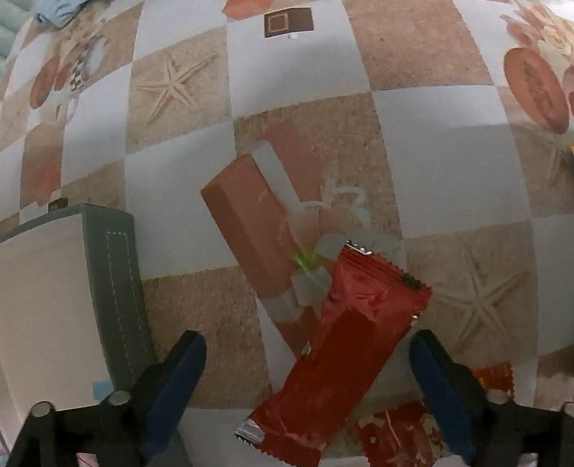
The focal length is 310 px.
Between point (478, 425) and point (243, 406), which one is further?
point (243, 406)

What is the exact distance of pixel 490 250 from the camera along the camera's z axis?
101mm

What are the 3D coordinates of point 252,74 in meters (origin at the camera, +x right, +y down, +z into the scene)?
(-0.017, -0.072, 0.125)

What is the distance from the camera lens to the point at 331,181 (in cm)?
11.5

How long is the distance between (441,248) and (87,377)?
0.186m

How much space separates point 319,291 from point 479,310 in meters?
0.065

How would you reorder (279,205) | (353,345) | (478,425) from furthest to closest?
(279,205)
(353,345)
(478,425)

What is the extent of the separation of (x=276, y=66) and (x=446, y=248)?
10.6cm

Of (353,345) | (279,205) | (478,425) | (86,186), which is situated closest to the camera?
(478,425)

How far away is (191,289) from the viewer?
123 mm

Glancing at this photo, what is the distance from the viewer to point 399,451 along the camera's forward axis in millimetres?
91

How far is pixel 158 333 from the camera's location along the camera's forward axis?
0.126 metres

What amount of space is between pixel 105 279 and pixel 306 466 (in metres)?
0.112

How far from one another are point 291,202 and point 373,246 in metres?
0.035

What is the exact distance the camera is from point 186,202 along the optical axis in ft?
0.415

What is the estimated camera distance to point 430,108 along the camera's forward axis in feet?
0.359

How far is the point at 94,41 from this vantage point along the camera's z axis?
0.501 feet

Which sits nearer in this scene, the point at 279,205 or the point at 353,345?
the point at 353,345

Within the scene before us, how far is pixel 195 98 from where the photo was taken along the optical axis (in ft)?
0.426

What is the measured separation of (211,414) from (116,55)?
0.209 meters

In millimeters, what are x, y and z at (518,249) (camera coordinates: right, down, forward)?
(94, 5, 98)

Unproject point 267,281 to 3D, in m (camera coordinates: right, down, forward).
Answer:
(-0.007, 0.018, 0.117)
